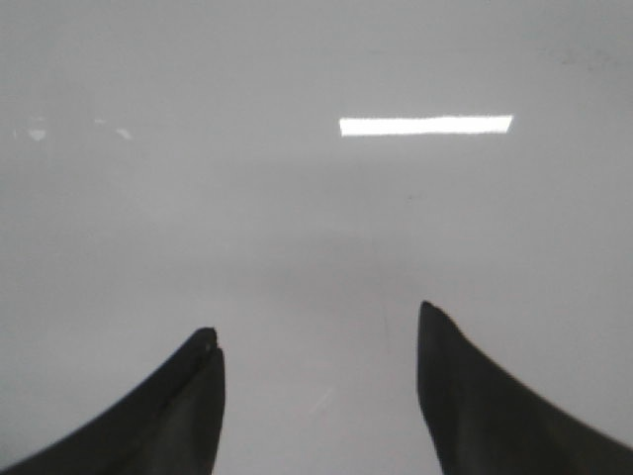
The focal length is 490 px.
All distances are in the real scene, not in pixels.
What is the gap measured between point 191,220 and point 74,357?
0.151m

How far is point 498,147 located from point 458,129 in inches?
1.15

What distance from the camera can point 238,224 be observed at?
354mm

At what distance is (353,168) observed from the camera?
1.111 feet

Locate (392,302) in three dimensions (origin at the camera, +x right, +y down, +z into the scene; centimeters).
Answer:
(5.6, 5.4, 34.4)

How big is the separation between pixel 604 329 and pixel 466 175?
0.136 metres

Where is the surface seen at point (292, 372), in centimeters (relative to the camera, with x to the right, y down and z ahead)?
(-1.6, 10.8, 36.0)

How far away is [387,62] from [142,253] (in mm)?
224

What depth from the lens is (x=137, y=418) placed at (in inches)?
3.01

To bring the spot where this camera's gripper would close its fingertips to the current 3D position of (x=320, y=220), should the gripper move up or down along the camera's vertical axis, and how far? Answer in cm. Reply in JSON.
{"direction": "up", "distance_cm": 3.6}

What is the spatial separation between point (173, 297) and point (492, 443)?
32.3 centimetres

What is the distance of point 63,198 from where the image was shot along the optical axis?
371 mm

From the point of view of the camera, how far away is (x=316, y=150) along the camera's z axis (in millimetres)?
340

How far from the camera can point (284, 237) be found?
0.350 m

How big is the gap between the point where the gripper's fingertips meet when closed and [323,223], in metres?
0.231

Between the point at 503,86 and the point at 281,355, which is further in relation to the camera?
the point at 281,355

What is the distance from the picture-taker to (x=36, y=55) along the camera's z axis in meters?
0.360

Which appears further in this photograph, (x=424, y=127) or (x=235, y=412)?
(x=235, y=412)

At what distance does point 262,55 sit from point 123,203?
5.87 inches

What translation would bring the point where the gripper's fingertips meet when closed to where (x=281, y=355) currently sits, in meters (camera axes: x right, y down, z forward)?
(-0.027, 0.064, 0.243)

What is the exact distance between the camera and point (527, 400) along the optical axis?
0.079 m

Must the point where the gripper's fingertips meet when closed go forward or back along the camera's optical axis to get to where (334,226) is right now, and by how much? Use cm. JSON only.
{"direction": "forward", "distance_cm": 22.8}

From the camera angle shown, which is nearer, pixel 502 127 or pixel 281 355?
pixel 502 127

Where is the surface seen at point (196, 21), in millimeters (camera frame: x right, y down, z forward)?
(-81, -142, 341)

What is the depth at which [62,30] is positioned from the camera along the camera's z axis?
0.355m
